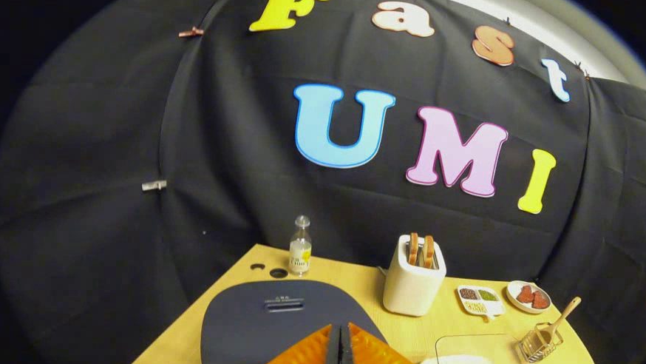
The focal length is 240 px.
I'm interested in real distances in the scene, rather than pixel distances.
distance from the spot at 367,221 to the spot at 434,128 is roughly 407 millimetres
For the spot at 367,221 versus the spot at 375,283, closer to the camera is the spot at 375,283.
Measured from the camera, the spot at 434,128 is 675 millimetres away.
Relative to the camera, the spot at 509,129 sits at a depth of 593 millimetres.
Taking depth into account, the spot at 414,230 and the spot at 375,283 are 237 millimetres apart.
